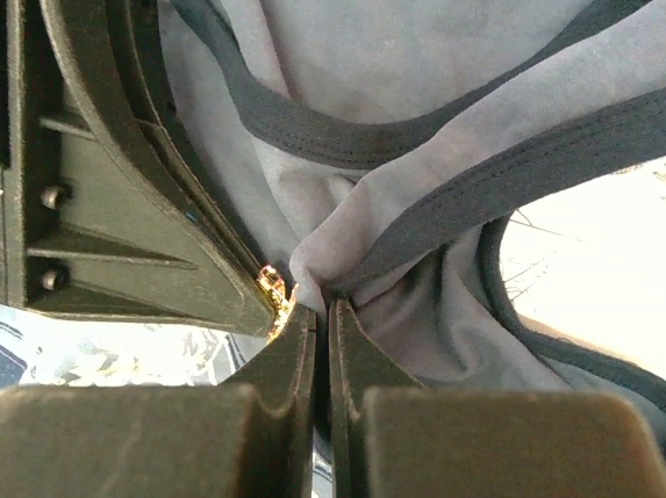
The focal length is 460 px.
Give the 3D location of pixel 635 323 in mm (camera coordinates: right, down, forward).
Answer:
(97, 24, 145)

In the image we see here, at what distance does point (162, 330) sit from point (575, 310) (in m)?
0.17

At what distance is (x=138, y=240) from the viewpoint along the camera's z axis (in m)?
0.14

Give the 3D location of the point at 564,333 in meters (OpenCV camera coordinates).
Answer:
(0.077, 0.028, 0.152)

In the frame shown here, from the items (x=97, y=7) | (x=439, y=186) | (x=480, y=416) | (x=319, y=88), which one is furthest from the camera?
(x=319, y=88)

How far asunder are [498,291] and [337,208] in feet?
0.19

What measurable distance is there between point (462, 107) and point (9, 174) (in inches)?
5.11

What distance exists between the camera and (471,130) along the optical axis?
0.436ft

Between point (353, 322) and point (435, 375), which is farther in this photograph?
point (435, 375)

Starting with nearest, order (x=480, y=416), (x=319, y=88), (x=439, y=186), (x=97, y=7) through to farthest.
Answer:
(x=480, y=416)
(x=97, y=7)
(x=439, y=186)
(x=319, y=88)

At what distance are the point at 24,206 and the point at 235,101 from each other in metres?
0.07

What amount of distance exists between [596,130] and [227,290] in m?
0.12

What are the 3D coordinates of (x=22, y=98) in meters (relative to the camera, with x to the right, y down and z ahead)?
(-0.075, -0.037, 0.109)

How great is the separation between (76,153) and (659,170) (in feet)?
0.56

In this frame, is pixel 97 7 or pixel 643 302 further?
pixel 643 302

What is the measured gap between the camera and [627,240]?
143 mm

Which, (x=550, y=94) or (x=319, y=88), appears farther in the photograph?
(x=319, y=88)

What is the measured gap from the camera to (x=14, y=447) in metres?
0.03

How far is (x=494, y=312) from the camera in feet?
0.48

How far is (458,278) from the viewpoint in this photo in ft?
0.47

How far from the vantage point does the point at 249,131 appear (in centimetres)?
15.4

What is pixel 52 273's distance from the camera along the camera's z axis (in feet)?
0.45

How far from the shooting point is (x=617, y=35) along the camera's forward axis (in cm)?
11.7
